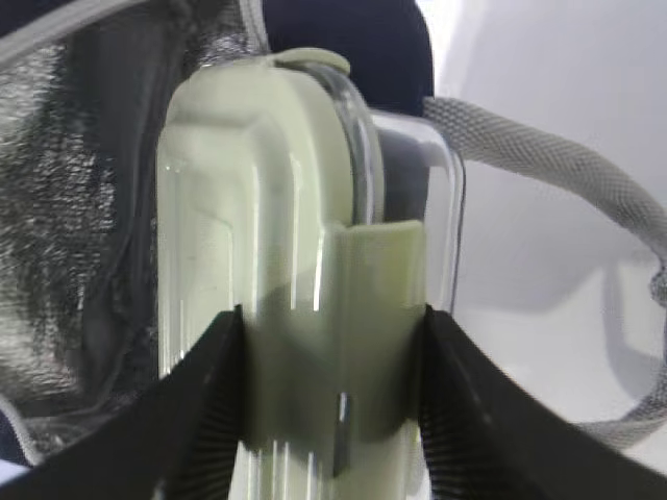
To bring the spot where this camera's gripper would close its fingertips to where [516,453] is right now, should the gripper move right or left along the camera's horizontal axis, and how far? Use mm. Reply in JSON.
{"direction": "right", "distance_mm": 24}

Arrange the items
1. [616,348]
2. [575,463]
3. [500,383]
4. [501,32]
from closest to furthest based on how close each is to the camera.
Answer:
[575,463] < [500,383] < [616,348] < [501,32]

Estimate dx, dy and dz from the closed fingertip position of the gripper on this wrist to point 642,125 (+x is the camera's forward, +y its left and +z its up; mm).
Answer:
(123, -146, 75)

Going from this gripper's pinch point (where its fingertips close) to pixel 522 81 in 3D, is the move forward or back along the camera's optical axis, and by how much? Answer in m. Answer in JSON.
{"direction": "forward", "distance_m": 0.199}

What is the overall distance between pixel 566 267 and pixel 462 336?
0.191 meters

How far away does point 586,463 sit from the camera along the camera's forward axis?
0.062 m

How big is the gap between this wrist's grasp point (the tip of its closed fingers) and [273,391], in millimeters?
25

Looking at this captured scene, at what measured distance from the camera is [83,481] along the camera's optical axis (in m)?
0.058

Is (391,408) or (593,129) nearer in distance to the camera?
(391,408)

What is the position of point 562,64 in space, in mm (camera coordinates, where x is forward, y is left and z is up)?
(297, -130, 96)

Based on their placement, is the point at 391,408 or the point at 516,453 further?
the point at 391,408

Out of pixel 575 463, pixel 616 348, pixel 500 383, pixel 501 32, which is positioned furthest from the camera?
pixel 501 32

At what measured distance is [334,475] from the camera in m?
0.093

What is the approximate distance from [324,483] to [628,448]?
190mm

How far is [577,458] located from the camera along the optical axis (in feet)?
0.209

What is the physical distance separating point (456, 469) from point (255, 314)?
0.150ft

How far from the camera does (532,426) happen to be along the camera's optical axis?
7.2 centimetres

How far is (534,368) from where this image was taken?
0.891 feet

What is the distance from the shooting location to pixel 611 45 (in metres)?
0.269

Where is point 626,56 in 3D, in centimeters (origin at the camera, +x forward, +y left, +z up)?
(26.0, -14.7, 8.8)

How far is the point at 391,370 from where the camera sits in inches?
3.81

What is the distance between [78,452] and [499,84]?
32.9cm

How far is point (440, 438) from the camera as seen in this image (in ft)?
0.303

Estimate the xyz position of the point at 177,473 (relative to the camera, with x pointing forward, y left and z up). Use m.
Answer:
(0.061, 0.019, -0.029)

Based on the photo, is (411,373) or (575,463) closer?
(575,463)

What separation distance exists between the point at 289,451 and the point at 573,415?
19.8cm
